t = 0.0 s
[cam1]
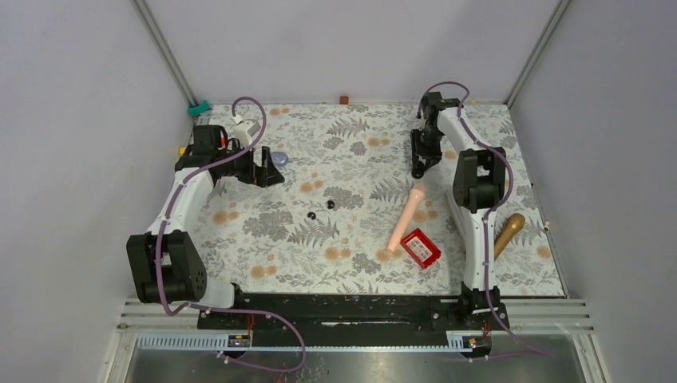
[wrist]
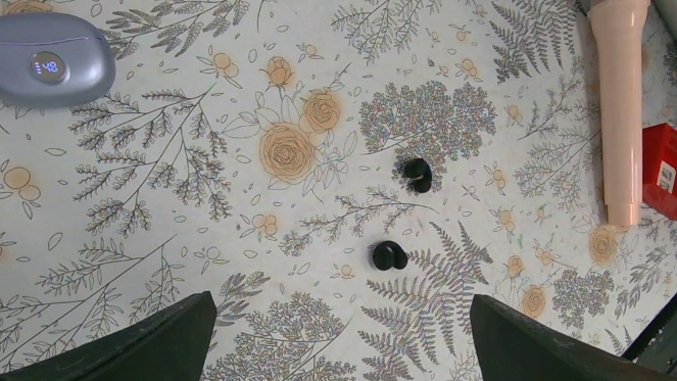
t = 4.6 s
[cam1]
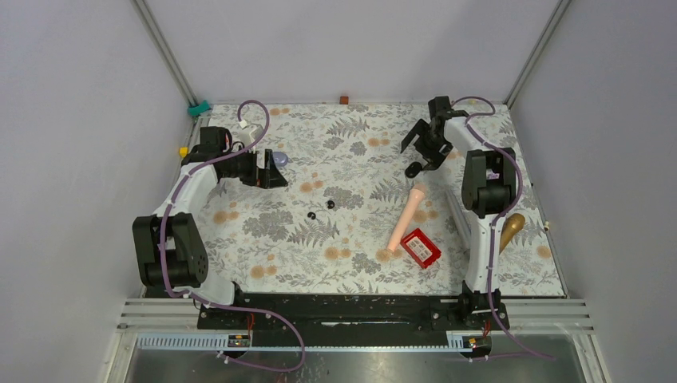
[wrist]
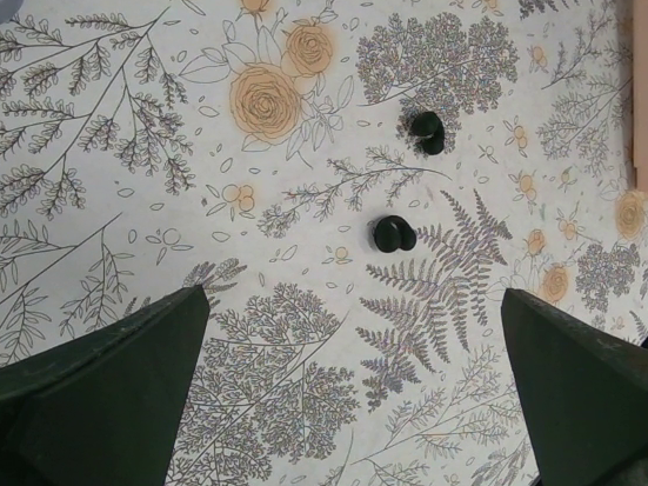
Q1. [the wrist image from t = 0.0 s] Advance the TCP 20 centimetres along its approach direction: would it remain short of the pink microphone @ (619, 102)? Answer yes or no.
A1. Yes

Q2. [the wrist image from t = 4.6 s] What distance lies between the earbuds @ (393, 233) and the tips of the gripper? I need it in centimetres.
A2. ~15.4 centimetres

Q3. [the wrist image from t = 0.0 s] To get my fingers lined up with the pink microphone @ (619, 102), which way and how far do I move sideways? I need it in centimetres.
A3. Right 25.5 centimetres

